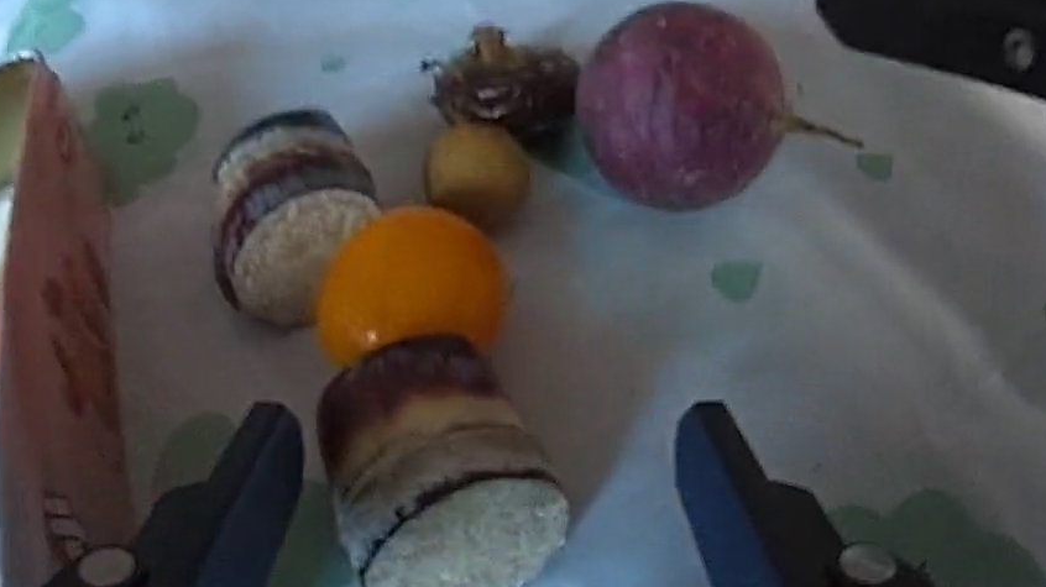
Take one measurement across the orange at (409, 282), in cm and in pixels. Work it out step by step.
Actual size ~ 3.7 cm
Edge pixels: (319, 292), (505, 273)
Size in the image = sqrt((505 - 319)**2 + (292 - 273)**2) = 187 px
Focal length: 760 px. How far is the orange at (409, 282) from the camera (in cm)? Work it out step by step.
Depth = focal length * actual size / size in the image = 760 * 3.7 / 187 = 15.0 cm
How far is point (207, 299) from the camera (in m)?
0.18
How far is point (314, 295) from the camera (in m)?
0.16
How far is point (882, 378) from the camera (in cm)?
14.6
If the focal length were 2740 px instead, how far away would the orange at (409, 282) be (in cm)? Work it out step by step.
Depth = focal length * actual size / size in the image = 2740 * 3.7 / 187 = 54.2 cm
